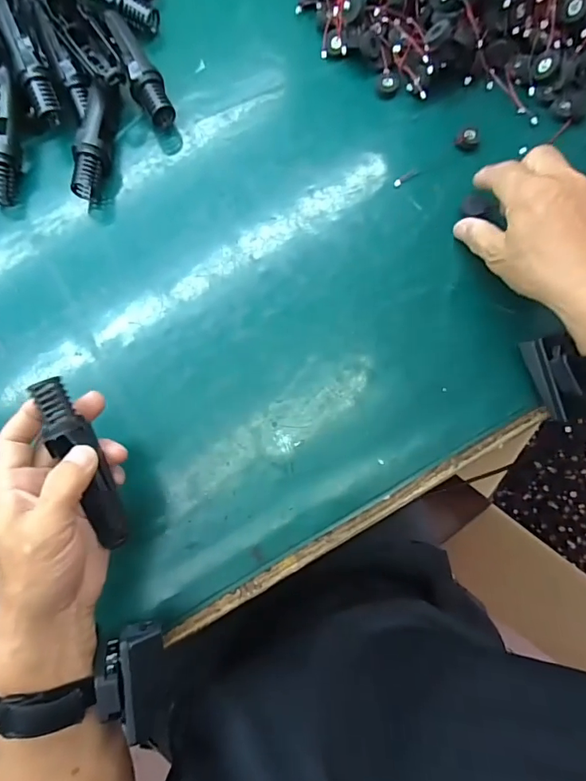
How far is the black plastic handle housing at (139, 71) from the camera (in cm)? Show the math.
Edges: (118, 13), (162, 132)
True size ≈ 11.8 cm
Size in pixels = √((162 - 118)² + (132 - 13)²) = 127 px
Focal length ≈ 450 px
Depth = focal length × true size / size in pixels = 450 × 11.8 / 127 = 41.8 cm
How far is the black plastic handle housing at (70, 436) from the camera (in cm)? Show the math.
Edges: (37, 382), (126, 538)
True size ≈ 12.3 cm
Size in pixels = √((126 - 37)² + (538 - 382)²) = 180 px
Depth = focal length × true size / size in pixels = 450 × 12.3 / 180 = 30.8 cm
